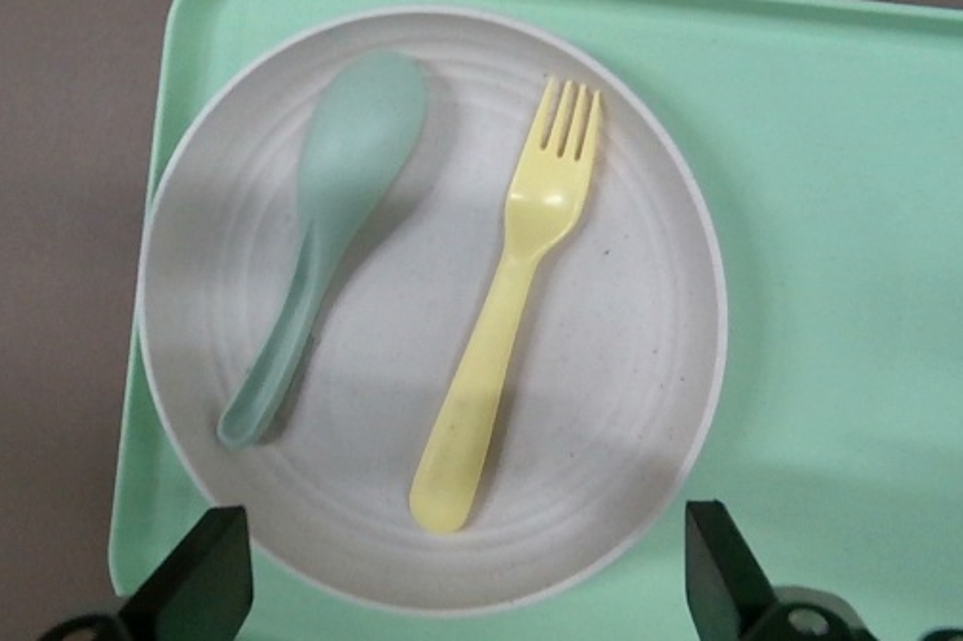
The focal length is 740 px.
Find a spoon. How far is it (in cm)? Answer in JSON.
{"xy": [366, 123], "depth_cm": 23.4}
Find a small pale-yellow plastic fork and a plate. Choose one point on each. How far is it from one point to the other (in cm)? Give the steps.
Small pale-yellow plastic fork: at (548, 186), depth ≈ 23.9 cm
Plate: at (613, 385), depth ≈ 24.7 cm
Difference in the image plane ≈ 6.9 cm
Depth difference = 24.7 − 23.9 = 0.8 cm
Total distance = √(difference in the image plane² + depth difference²) = √(6.9² + 0.8²) = 6.9 cm
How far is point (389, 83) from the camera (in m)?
0.24
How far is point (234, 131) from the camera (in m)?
0.25
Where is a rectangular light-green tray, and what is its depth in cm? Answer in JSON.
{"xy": [910, 167], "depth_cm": 23.1}
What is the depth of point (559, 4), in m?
0.25
